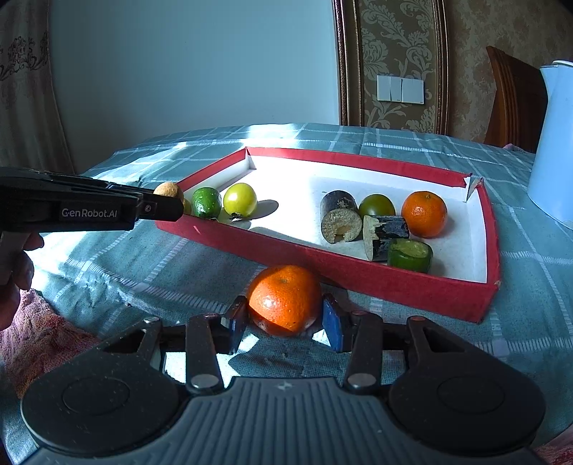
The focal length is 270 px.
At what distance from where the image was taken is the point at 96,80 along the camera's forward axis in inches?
30.12

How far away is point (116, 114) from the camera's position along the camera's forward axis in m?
0.863

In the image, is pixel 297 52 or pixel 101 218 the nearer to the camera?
pixel 101 218

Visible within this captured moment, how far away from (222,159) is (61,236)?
0.266 meters

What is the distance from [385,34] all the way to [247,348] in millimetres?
938

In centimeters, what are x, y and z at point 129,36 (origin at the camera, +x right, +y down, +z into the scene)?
(-60.3, -78.8, 68.4)

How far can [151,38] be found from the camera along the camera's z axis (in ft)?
2.304

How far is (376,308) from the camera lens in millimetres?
165

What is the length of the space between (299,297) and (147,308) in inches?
4.84

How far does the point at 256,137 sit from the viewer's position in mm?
571

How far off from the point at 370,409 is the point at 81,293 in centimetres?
25.0

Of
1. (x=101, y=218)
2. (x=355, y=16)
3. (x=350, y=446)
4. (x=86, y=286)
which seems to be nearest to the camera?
(x=350, y=446)

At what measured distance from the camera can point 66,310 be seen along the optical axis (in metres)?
0.173

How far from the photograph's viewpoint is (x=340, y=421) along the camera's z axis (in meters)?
0.043

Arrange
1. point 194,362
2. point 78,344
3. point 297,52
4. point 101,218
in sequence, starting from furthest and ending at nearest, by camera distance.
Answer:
point 297,52 > point 78,344 > point 101,218 > point 194,362

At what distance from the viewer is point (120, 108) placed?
851mm

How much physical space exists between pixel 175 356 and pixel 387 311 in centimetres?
13.5

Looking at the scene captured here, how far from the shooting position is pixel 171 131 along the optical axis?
3.013 ft

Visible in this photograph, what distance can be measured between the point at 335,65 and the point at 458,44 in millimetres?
515

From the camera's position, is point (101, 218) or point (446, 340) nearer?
point (446, 340)

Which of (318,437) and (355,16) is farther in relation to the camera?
(355,16)

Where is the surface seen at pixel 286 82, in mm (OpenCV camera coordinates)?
(7, -533, 802)

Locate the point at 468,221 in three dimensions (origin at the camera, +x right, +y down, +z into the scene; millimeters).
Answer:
(193, -17, 231)
